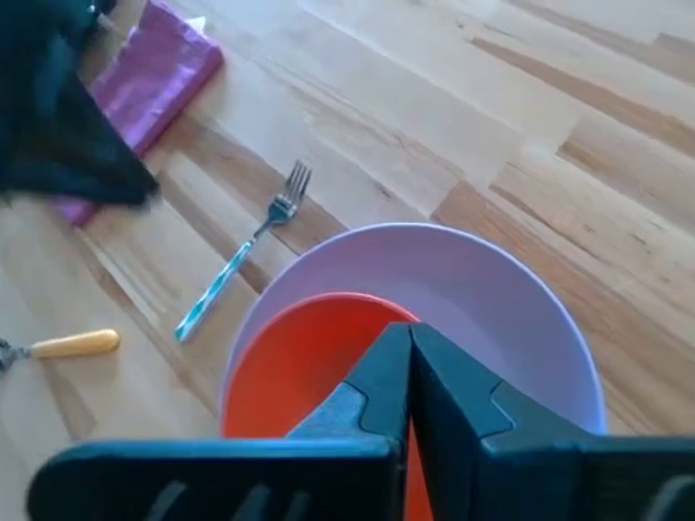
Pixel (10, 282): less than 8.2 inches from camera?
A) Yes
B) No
B
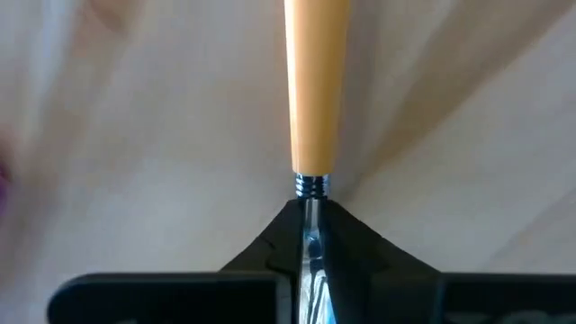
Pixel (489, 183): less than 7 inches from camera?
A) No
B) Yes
B
